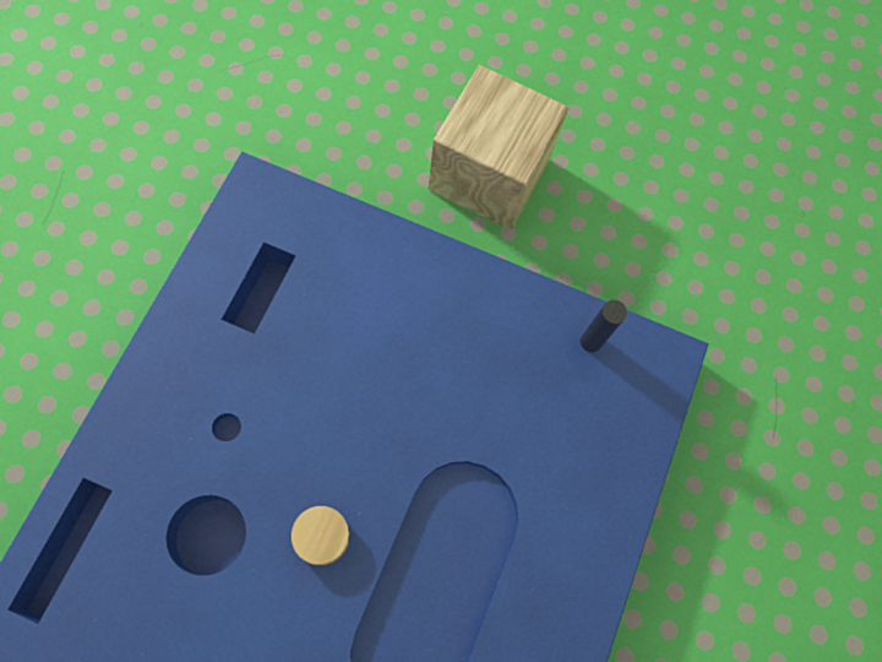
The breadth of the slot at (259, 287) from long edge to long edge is 0.5 inches.
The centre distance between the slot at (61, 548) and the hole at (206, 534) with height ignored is 1.8 inches.
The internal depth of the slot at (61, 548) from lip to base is 0.6 inches.
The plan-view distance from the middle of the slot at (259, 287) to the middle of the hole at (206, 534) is 3.4 inches.
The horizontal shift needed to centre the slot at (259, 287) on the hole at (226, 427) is 2.0 inches.
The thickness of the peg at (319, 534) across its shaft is 0.7 inches.
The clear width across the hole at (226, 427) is 0.4 inches.
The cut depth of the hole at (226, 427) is 0.2 inches.
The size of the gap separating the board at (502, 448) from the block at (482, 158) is 0.8 inches.
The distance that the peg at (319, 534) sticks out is 0.3 inches.
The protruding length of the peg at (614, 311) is 1.2 inches.
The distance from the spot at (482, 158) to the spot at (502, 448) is 4.0 inches.
